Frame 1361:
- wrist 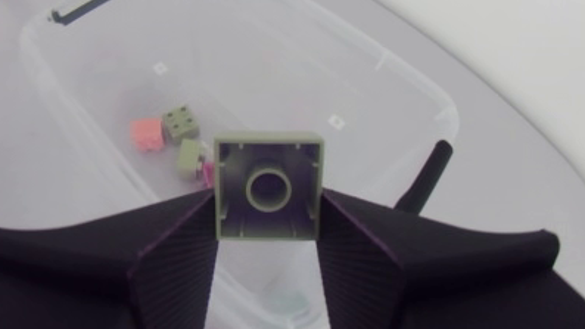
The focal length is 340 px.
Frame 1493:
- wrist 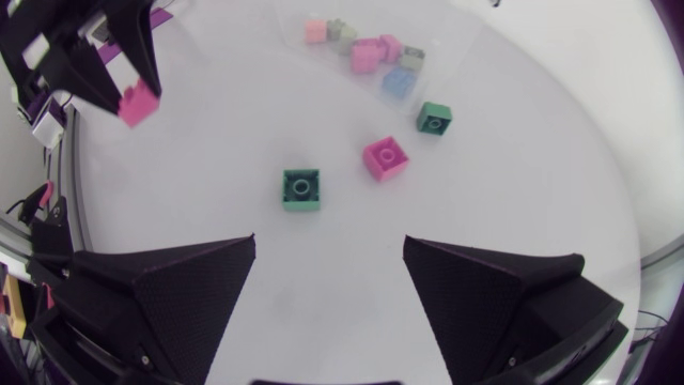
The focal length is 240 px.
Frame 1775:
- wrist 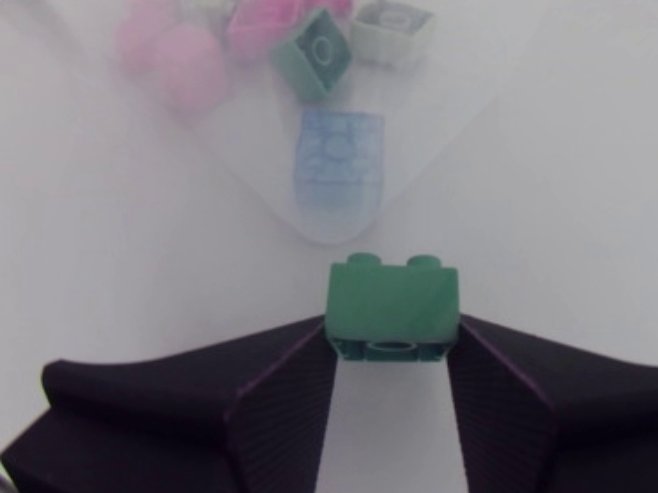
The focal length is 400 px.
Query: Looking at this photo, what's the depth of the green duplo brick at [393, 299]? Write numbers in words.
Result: Nine centimetres
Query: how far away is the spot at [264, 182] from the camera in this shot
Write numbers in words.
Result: Sixteen centimetres
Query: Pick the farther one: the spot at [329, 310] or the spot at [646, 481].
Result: The spot at [329, 310]
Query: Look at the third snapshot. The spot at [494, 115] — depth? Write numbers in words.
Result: Eighteen centimetres
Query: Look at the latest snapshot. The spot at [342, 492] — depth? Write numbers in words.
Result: Eleven centimetres
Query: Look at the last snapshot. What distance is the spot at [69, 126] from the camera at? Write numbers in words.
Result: Nineteen centimetres
